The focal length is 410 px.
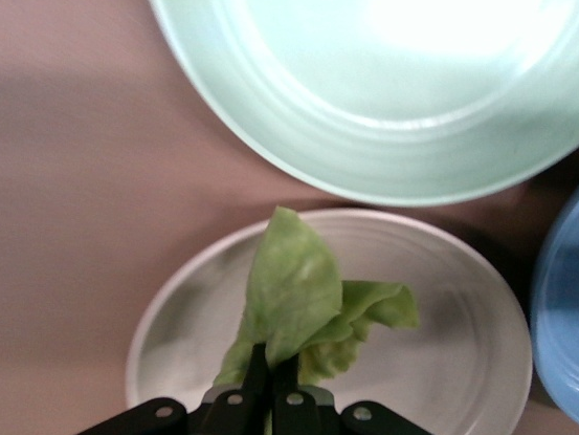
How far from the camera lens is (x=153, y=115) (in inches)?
6.93

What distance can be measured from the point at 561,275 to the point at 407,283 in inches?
2.92

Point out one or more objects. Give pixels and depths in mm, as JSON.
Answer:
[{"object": "beige plate", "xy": [453, 319], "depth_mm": 204}, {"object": "green lettuce", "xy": [297, 297], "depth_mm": 140}]

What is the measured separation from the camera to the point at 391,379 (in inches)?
8.60

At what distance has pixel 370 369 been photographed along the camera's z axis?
21.6cm

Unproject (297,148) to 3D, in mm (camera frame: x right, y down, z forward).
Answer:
(3, -27, 160)

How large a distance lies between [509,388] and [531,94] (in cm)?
14.3

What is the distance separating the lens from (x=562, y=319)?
20.2 centimetres

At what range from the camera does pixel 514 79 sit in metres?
0.165

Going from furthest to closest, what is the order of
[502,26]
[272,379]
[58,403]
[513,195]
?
1. [58,403]
2. [513,195]
3. [502,26]
4. [272,379]

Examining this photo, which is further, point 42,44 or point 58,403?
point 58,403

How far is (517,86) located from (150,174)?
0.162 meters

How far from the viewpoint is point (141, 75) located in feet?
0.560

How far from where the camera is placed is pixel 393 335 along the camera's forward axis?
8.25 inches

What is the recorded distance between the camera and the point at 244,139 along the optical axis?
14.9 centimetres

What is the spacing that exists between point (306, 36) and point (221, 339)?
0.148m

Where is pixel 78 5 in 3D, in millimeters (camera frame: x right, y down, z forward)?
(-83, -83, 162)

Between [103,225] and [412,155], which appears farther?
[103,225]
